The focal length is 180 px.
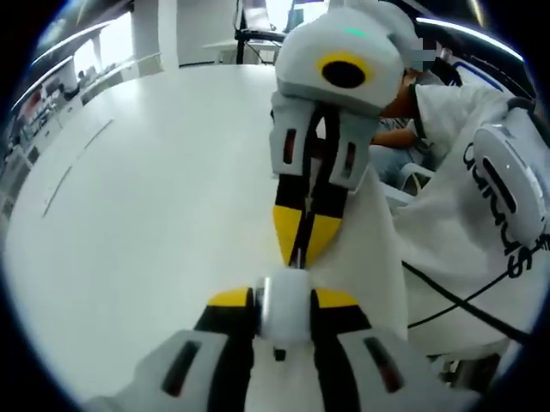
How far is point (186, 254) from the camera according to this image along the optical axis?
140 mm

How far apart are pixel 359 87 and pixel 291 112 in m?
0.056

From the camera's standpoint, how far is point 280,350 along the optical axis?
0.280ft

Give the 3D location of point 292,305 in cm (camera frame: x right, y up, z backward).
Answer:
(0.8, -5.9, -9.5)

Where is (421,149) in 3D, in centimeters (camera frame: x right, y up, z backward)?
(64.4, 25.1, -59.8)

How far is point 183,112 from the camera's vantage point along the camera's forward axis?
274 mm

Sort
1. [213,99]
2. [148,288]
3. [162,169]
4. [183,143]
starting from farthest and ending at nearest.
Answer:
1. [213,99]
2. [183,143]
3. [162,169]
4. [148,288]

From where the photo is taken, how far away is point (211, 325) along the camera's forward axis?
66mm

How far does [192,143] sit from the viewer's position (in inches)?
8.77

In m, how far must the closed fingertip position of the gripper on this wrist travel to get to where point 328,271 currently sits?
0.052

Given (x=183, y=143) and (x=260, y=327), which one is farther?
(x=183, y=143)

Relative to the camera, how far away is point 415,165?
1.851 ft

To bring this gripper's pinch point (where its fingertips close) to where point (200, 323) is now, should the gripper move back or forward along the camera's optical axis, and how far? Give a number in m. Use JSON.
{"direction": "back", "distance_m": 0.058}

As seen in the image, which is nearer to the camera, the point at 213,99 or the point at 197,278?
the point at 197,278

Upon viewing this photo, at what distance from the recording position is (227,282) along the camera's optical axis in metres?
0.132

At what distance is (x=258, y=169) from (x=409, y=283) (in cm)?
31.8

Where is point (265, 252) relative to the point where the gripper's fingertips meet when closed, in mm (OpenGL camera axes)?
(-9, 10, -27)

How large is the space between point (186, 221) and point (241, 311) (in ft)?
0.364

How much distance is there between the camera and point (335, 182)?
0.422ft

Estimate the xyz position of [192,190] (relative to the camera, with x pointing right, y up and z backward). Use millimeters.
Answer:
(-92, 15, -178)

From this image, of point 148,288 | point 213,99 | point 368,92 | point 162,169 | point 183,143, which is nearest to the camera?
point 368,92

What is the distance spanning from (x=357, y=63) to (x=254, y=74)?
52.2cm

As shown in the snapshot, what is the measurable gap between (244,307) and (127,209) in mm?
177

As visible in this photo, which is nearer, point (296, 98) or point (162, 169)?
point (296, 98)

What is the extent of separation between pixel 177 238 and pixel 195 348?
11.9 cm

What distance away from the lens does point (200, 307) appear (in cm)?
11.7

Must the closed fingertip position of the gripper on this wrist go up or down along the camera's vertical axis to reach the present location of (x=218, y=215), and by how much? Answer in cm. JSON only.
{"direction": "up", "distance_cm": 4.0}
